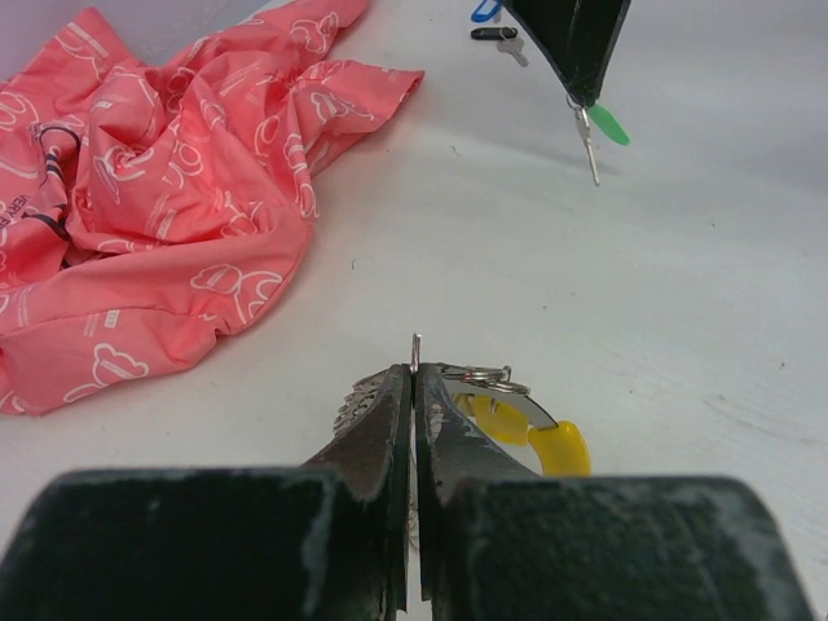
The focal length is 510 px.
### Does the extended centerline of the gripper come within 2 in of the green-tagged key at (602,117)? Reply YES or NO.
NO.

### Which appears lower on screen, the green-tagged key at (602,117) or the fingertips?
The fingertips.

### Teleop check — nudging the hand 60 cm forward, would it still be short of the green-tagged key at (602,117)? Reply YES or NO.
NO.

